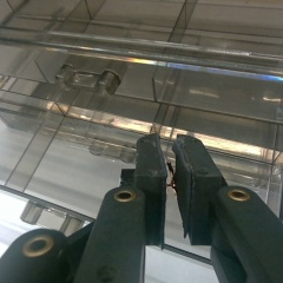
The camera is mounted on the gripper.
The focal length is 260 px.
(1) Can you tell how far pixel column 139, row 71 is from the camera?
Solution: The z-distance from the camera to pixel column 139, row 71 is 126 millimeters.
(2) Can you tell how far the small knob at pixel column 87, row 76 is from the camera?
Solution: The z-distance from the camera to the small knob at pixel column 87, row 76 is 137 millimeters.
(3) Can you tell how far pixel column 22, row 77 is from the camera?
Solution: The z-distance from the camera to pixel column 22, row 77 is 165 millimeters.
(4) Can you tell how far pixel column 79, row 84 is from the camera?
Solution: The z-distance from the camera to pixel column 79, row 84 is 139 millimeters.
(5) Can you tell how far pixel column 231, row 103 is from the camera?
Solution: The z-distance from the camera to pixel column 231, row 103 is 122 millimeters.
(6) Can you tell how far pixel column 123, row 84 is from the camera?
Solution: The z-distance from the camera to pixel column 123, row 84 is 136 millimeters.
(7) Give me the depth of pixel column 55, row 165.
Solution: Along the camera's viewing axis, pixel column 55, row 165 is 214 millimeters out.
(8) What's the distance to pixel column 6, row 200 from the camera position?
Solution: Pixel column 6, row 200 has a depth from the camera of 202 millimeters.
